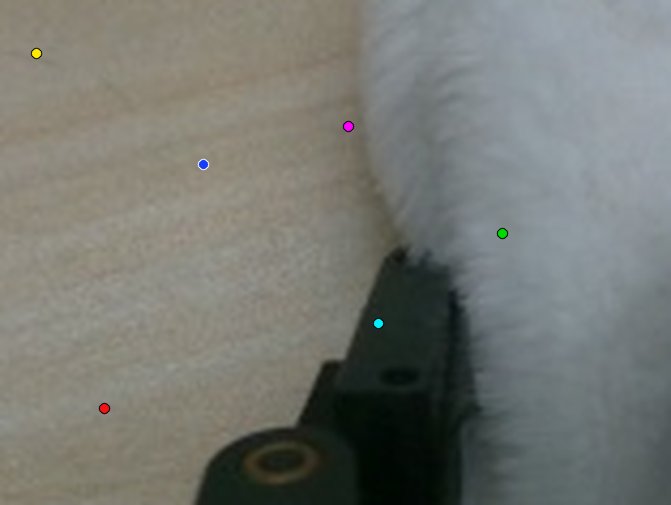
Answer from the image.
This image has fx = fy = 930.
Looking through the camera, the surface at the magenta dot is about 11 cm away.
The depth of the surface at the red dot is 11 cm.
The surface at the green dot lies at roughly 9 cm from the camera.
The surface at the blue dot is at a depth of 11 cm.
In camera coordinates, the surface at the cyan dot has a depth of 8 cm.
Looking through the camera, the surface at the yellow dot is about 12 cm away.
